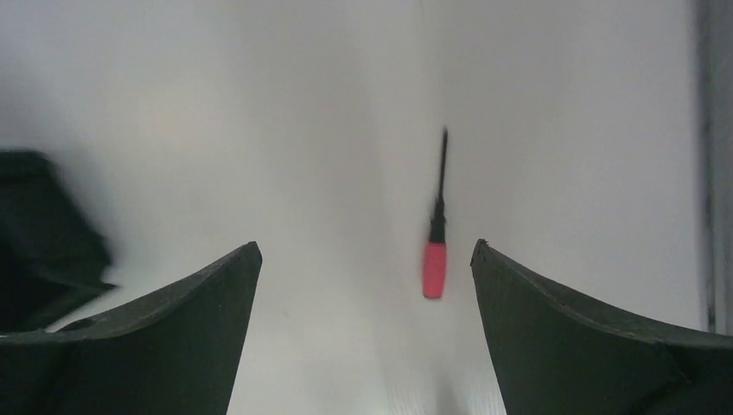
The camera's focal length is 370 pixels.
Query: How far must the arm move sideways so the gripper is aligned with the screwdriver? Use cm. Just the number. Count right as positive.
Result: 6.6
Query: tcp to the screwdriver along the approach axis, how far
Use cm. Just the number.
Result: 11.1
